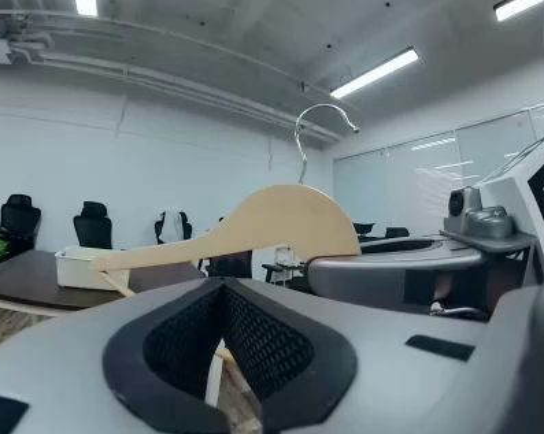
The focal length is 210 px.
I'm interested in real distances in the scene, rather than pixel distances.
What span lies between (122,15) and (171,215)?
2.918 m

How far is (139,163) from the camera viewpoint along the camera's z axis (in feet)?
7.413

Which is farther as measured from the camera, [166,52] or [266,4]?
[166,52]

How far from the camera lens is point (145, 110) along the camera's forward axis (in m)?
2.248

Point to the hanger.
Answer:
[281,225]

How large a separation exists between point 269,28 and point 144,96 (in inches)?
82.93

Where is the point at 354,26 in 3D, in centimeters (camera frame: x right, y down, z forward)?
(133.2, -253.8, 218.5)

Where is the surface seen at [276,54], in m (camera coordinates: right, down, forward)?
(0.200, -2.611, 2.777)

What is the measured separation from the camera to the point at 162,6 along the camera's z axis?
1.556 metres

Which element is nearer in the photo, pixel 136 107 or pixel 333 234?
pixel 333 234

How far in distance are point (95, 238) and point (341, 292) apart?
2639 mm

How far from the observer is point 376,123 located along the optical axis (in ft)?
10.867

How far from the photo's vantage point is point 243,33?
7.394ft

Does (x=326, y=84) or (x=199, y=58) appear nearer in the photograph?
(x=199, y=58)

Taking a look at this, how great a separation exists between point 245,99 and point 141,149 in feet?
5.247

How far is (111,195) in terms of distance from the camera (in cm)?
208.3

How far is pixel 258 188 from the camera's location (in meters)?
3.314

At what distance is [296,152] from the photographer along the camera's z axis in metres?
3.839
